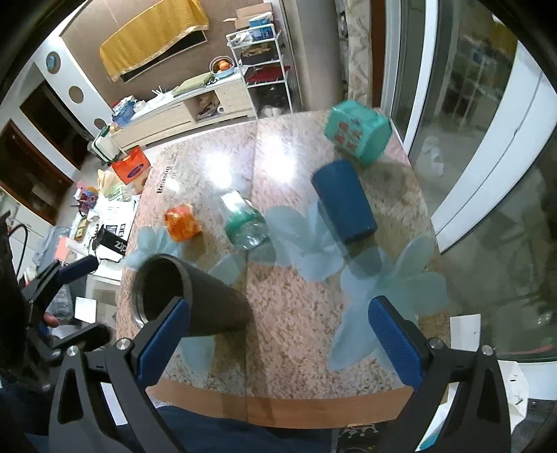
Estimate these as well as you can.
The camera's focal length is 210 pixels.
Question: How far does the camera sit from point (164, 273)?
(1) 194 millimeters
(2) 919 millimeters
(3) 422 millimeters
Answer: 1

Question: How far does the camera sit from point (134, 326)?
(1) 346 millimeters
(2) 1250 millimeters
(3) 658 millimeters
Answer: 1

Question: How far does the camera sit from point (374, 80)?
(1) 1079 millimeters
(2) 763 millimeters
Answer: 1

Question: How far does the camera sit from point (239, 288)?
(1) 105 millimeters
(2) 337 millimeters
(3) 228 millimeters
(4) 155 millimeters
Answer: 2

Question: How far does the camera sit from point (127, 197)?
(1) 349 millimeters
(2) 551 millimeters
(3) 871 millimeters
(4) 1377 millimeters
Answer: 3

